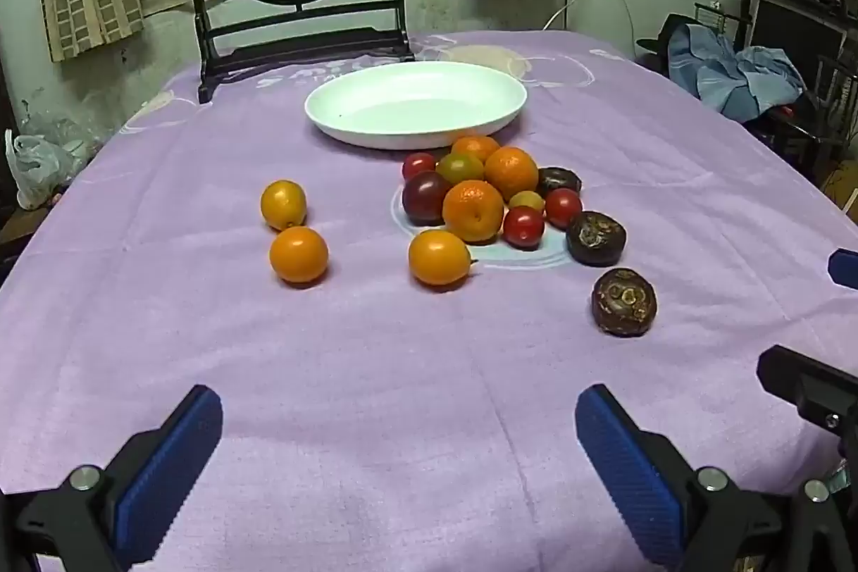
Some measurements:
Which way would you flick the dark fruit near (x=622, y=294), right or left from the camera's view, to widen its gap to the orange near (x=473, y=205)?
=> Right.
A curtain is raised over the photo from its bottom edge. Which of the orange near (x=473, y=205) or the dark fruit near (x=622, y=294) gets covered first?
=> The dark fruit.
Once the picture is rotated 180 degrees, which would have the larger top-origin y pixel value, the orange near (x=473, y=205) or the dark fruit near (x=622, y=294)?
=> The orange.
With pixel x growing to the right, is the x of the dark fruit near (x=622, y=294) minus the x of the orange near (x=473, y=205) positive or negative?
=> Positive.
